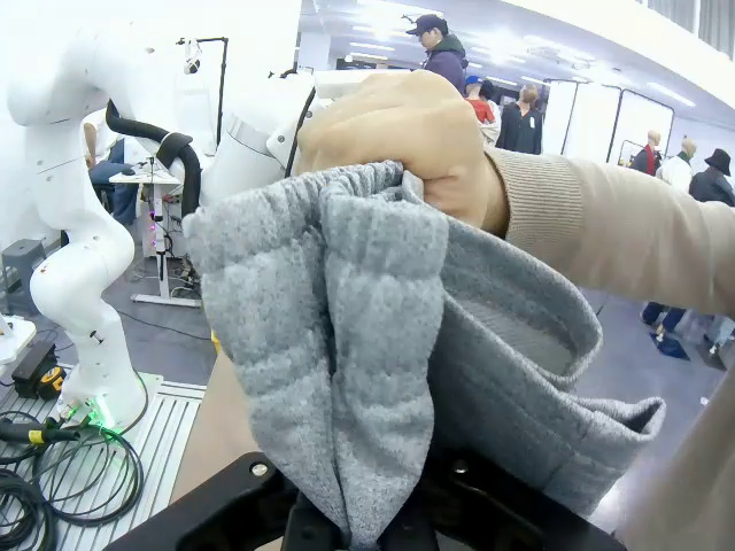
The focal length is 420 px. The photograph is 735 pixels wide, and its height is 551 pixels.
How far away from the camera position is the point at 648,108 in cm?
392.7

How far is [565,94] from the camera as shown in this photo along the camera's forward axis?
501.9 centimetres

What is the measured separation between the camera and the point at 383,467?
8.3 centimetres

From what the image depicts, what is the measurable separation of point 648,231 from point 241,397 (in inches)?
25.82

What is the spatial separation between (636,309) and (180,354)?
11.708ft

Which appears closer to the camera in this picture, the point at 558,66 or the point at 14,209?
the point at 14,209

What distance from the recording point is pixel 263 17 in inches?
122.70

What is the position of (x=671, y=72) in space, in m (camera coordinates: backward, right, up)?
(-3.231, 3.316, 2.350)

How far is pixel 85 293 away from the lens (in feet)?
1.89

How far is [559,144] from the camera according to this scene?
5.20 meters

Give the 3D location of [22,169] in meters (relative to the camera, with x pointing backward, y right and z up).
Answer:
(-2.174, -2.501, 0.858)

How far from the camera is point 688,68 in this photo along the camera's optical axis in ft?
9.99

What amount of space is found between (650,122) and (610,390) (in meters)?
3.75

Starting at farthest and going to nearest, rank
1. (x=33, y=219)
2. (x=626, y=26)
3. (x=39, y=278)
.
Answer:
1. (x=626, y=26)
2. (x=33, y=219)
3. (x=39, y=278)

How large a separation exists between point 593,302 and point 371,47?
18.210 ft

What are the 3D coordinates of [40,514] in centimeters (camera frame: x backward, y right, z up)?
(-48.0, -57.1, -39.6)

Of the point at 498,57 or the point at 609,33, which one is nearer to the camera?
the point at 609,33

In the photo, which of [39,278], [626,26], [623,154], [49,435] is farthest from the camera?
[623,154]

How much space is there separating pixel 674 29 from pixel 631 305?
303.9 cm

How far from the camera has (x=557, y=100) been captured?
519.8 cm

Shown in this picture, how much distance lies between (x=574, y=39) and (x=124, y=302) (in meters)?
4.97

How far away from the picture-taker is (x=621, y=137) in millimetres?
4177

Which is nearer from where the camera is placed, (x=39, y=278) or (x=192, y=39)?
(x=39, y=278)
